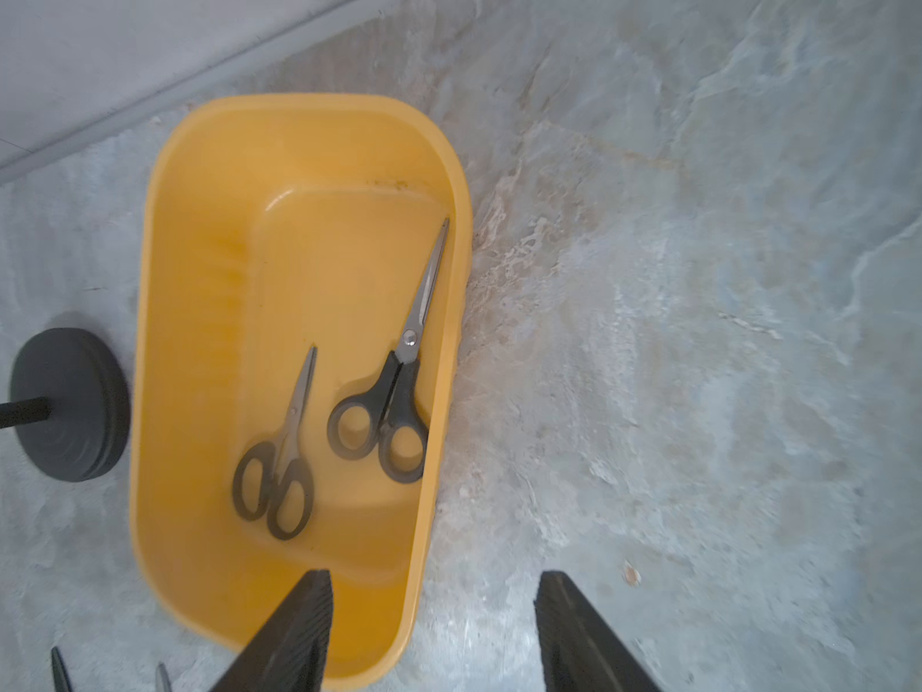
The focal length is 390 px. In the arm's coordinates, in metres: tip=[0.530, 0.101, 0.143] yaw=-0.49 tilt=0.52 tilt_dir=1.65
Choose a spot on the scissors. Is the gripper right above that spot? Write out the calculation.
Scissors: pixel (386, 402)
Spot straight below the gripper: (502, 456)
Gap right in the picture ≈ -0.068 m
Gap up in the picture ≈ 0.026 m
Picture right, in the arm's axes = (cos(yaw), sin(yaw)) = (cos(-0.49), sin(-0.49)) = (0.882, -0.471)
Picture up, in the arm's axes = (-sin(yaw), cos(yaw)) = (0.471, 0.882)
Move = gap right × picture right + gap up × picture up = -0.068 × (0.882, -0.471) + 0.026 × (0.471, 0.882) = (-0.048, 0.055) m
Goal = tip + move = (0.530, 0.101) + (-0.048, 0.055) = (0.482, 0.156) m
Distance to move = √((-0.048)² + 0.055²) = 0.073 m
Lined up (within 0.02 m)? 0.073 ≥ 0.02, so no
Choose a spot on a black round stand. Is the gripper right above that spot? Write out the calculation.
Black round stand: pixel (67, 412)
Spot straight below the gripper: (502, 456)
Gap right in the picture ≈ -0.324 m
Gap up in the picture ≈ 0.010 m
Picture right, in the arm's axes = (cos(yaw), sin(yaw)) = (cos(-0.49), sin(-0.49)) = (0.882, -0.471)
Picture up, in the arm's axes = (-sin(yaw), cos(yaw)) = (0.471, 0.882)
Move = gap right × picture right + gap up × picture up = -0.324 × (0.882, -0.471) + 0.010 × (0.471, 0.882) = (-0.281, 0.161) m
Goal = tip + move = (0.530, 0.101) + (-0.281, 0.161) = (0.249, 0.262) m
Distance to move = √((-0.281)² + 0.161²) = 0.324 m
Lined up (within 0.02 m)? 0.324 ≥ 0.02, so no
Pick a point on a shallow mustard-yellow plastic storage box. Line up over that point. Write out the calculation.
Shallow mustard-yellow plastic storage box: pixel (305, 191)
Spot straight below the gripper: (502, 456)
Gap right in the picture ≈ -0.122 m
Gap up in the picture ≈ 0.147 m
Picture right, in the arm's axes = (cos(yaw), sin(yaw)) = (cos(-0.49), sin(-0.49)) = (0.882, -0.471)
Picture up, in the arm's axes = (-sin(yaw), cos(yaw)) = (0.471, 0.882)
Move = gap right × picture right + gap up × picture up = -0.122 × (0.882, -0.471) + 0.147 × (0.471, 0.882) = (-0.038, 0.187) m
Goal = tip + move = (0.530, 0.101) + (-0.038, 0.187) = (0.492, 0.288) m
Distance to move = √((-0.038)² + 0.187²) = 0.191 m
Already lined up (within 0.02 m)? 0.191 ≥ 0.02, so no
